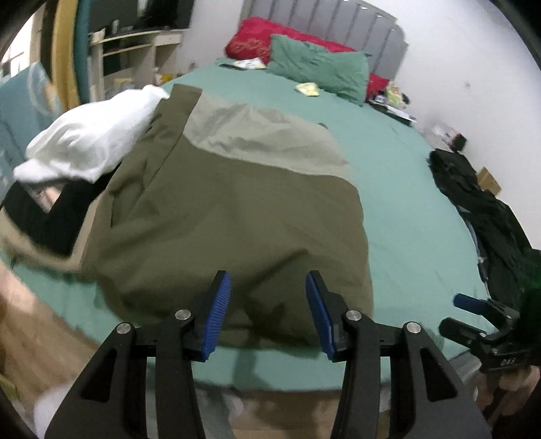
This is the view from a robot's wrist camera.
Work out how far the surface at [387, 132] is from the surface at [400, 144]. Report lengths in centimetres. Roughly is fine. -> 9
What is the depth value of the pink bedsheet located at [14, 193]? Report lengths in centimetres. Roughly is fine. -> No pink bedsheet in this image
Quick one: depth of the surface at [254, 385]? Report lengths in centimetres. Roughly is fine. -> 16
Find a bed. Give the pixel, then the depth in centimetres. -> [406, 209], 41 cm
